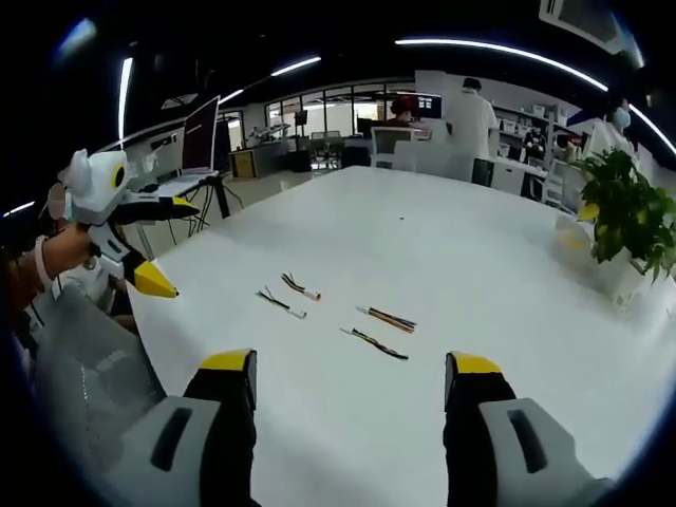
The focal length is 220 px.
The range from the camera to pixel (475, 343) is 9.2 inches.
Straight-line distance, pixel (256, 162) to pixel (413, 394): 204.2 inches.
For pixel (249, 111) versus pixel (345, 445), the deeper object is pixel (249, 111).
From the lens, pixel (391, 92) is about 176.5 inches away.
